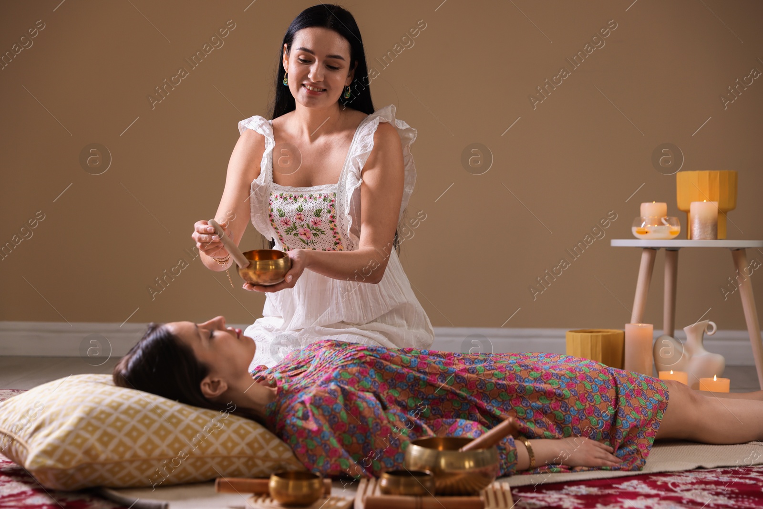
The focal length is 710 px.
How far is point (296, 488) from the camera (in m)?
1.29
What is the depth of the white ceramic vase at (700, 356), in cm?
257.6
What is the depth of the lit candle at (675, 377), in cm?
250.8
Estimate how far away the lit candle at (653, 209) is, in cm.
283.4
